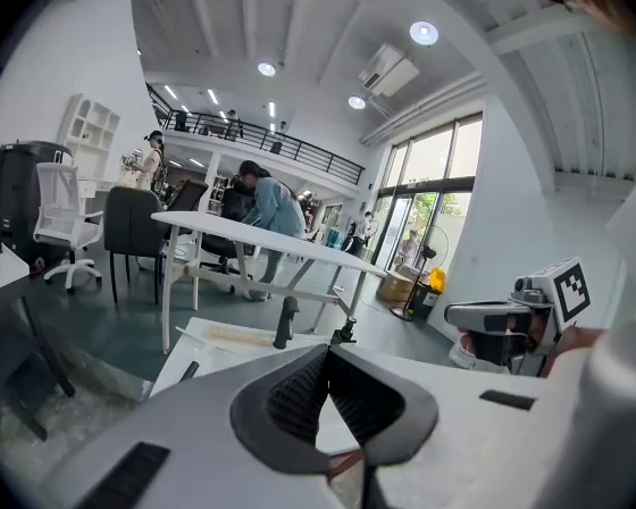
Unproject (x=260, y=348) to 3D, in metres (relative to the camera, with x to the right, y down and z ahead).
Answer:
(-0.179, 0.288, 0.473)

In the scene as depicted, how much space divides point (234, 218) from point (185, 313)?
1159 millimetres

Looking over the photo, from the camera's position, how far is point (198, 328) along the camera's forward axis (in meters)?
0.443

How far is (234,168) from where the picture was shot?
5.620 meters

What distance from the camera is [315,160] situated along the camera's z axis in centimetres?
560.4

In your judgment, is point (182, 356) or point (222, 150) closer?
point (182, 356)

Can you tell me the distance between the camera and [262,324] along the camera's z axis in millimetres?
1281

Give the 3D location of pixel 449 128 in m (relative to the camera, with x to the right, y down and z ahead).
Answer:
(3.089, -3.063, 2.959)

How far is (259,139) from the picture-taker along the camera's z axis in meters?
5.017

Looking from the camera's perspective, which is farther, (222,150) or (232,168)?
(232,168)

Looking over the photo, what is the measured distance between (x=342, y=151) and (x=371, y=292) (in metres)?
5.184

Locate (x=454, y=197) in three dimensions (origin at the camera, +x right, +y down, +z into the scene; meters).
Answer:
(2.764, -1.204, 2.839)

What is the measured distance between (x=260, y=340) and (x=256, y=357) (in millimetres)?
64

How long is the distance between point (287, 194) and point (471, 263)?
2.724 metres

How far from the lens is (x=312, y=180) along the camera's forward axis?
568.5cm

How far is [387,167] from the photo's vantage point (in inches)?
207.10

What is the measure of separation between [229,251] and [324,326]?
44.50 inches

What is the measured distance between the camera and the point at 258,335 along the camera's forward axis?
0.512 metres

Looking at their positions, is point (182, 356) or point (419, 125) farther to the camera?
point (419, 125)

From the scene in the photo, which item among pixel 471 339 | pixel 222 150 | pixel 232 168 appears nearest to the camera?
pixel 471 339

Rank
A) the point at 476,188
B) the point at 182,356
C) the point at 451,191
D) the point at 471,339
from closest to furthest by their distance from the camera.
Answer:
the point at 471,339 → the point at 182,356 → the point at 476,188 → the point at 451,191

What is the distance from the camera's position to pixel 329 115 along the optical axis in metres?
5.107

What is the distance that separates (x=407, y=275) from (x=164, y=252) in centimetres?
389.0
